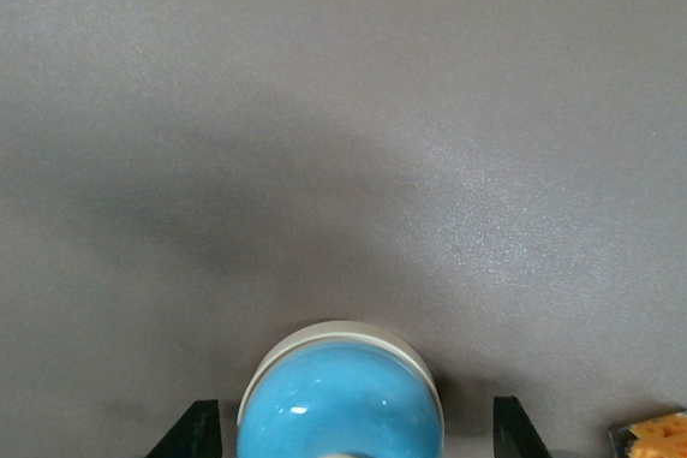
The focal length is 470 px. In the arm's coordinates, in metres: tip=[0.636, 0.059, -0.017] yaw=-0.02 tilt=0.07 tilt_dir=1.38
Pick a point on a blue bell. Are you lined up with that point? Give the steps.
Blue bell: pixel (339, 427)
Going straight down, the gripper lands at: (356, 406)
Error right in the image ≈ -0.002 m
Error up in the image ≈ 0.014 m (measured in the arm's xy plane; from this camera angle, the point appears below the landing spot)
Image right, in the arm's axes = (cos(yaw), sin(yaw)) = (cos(-0.02), sin(-0.02)) = (1.000, -0.020)
Image up, in the arm's axes = (-sin(yaw), cos(yaw)) = (0.020, 1.000)
Move = error right × image right + error up × image up = -0.002 × (1.000, -0.020) + 0.014 × (0.020, 1.000) = (-0.002, 0.014) m
Target = tip + move = (0.636, 0.059) + (-0.002, 0.014) = (0.634, 0.073) m
Length of the move = √((-0.002)² + 0.014²) = 0.014 m
Lined up (within 0.02 m)? 0.014 < 0.02, so yes
